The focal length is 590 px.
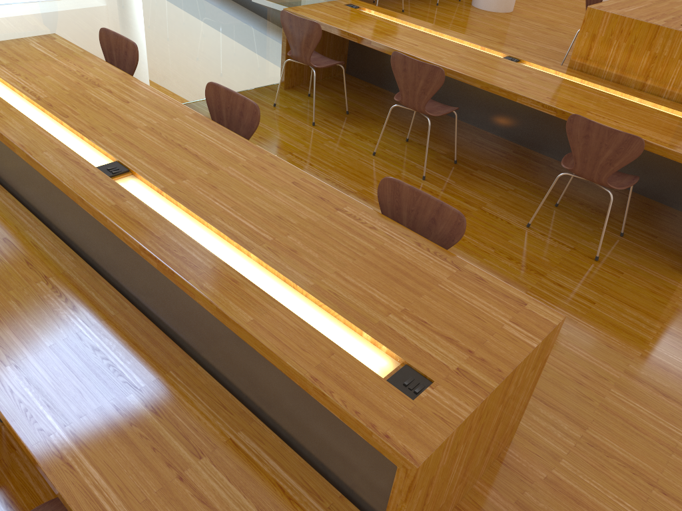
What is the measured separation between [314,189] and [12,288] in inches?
44.6

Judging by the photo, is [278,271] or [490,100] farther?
[490,100]

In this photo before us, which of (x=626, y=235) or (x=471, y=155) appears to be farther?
(x=471, y=155)

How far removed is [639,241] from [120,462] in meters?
2.95

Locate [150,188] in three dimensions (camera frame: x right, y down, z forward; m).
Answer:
(-0.70, -0.25, 2.18)

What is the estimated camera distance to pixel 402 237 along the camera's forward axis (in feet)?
6.70

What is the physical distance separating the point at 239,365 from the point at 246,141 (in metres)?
1.13

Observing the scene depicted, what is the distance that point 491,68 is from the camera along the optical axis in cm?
368

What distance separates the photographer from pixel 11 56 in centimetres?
303

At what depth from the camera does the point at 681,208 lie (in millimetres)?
3685

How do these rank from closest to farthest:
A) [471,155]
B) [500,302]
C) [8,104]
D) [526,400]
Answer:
[500,302]
[526,400]
[8,104]
[471,155]

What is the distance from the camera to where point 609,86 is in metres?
3.62

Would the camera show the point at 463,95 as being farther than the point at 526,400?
Yes

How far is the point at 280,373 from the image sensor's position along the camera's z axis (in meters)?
1.59

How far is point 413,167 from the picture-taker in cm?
381

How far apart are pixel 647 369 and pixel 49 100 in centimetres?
286

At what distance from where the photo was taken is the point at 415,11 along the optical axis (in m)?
5.62

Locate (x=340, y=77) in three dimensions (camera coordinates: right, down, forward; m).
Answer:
(0.00, -1.52, 5.03)

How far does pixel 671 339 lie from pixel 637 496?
948 mm

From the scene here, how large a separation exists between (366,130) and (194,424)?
115 inches

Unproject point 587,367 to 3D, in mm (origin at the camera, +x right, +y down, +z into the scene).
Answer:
(1034, 471, 2481)

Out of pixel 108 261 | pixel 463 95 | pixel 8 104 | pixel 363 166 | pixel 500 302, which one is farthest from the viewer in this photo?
pixel 463 95

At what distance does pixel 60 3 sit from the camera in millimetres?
3369
